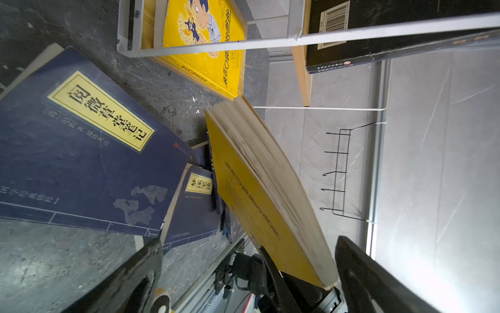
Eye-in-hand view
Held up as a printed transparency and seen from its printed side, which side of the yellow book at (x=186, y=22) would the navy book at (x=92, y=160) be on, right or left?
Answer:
Left.
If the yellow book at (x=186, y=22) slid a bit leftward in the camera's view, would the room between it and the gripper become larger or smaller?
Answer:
Larger.
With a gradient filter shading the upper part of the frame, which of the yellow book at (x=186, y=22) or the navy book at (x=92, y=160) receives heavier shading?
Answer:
The yellow book.
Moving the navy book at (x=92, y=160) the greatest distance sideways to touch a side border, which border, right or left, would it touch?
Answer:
Right.
